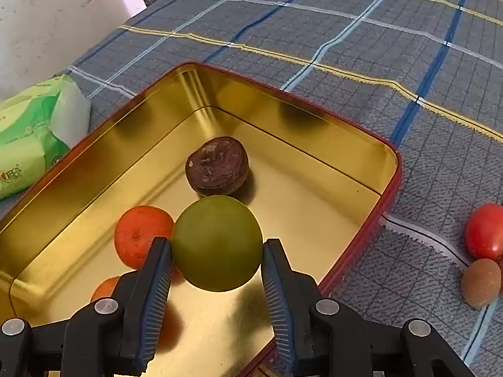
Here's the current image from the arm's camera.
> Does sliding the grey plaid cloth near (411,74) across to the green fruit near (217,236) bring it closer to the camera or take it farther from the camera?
closer
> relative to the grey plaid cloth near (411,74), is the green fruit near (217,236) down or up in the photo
down
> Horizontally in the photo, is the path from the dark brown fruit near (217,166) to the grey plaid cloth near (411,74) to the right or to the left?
right
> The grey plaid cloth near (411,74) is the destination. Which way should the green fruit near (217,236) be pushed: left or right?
right
